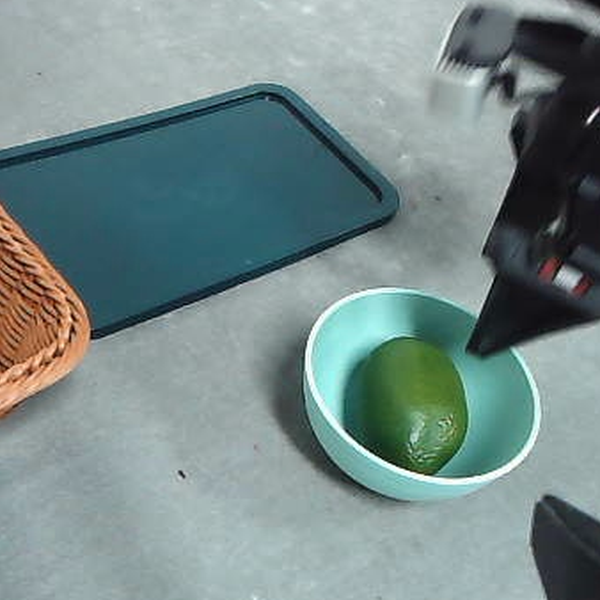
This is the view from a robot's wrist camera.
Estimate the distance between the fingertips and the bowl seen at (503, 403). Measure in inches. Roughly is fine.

13

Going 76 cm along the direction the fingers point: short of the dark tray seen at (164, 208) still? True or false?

false

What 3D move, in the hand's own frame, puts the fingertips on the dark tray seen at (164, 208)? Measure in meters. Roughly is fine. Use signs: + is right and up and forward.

(-0.05, -0.04, 0.42)

